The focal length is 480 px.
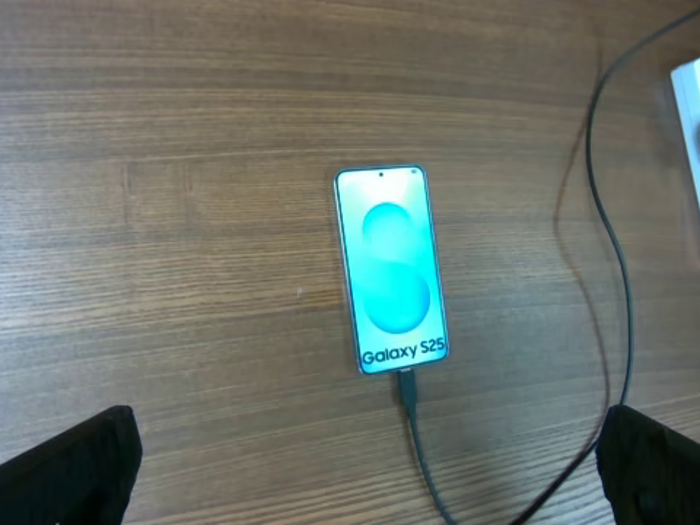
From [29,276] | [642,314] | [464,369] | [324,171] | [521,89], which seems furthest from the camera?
[642,314]

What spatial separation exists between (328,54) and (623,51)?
0.944 ft

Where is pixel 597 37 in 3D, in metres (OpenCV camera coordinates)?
(0.226, -0.206, 0.419)

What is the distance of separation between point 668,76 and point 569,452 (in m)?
0.369

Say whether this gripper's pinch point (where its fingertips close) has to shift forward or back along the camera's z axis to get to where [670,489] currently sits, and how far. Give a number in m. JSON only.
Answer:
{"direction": "back", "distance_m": 0.023}

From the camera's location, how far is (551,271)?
0.391 meters

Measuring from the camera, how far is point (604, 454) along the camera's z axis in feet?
0.302

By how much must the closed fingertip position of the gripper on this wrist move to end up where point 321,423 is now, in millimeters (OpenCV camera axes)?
(-23, 78, 234)

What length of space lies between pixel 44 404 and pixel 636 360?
0.457 m

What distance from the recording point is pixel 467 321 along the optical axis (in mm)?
366

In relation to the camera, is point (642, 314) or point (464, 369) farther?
point (642, 314)

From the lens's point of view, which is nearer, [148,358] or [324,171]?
[148,358]

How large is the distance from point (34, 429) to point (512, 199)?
366 mm

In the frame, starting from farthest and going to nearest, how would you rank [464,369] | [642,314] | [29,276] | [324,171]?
[642,314], [464,369], [324,171], [29,276]

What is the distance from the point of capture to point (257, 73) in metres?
0.330

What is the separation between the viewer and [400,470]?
0.344 m

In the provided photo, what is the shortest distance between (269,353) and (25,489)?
0.258 m

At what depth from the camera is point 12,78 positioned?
0.947ft

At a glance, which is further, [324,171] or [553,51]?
[553,51]

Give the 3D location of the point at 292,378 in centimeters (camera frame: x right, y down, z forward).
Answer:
(-3.9, 7.9, 32.5)

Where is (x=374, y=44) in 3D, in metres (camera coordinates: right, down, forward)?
(0.018, -0.164, 0.356)

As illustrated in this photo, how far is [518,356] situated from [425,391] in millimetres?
87

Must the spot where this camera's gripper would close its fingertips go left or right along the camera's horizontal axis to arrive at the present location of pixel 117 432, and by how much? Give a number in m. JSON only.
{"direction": "left", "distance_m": 0.046}

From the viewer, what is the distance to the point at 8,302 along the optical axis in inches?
11.09

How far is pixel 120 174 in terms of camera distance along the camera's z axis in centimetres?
30.2

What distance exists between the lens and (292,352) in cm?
32.6

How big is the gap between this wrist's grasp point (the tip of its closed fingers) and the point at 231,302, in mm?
236
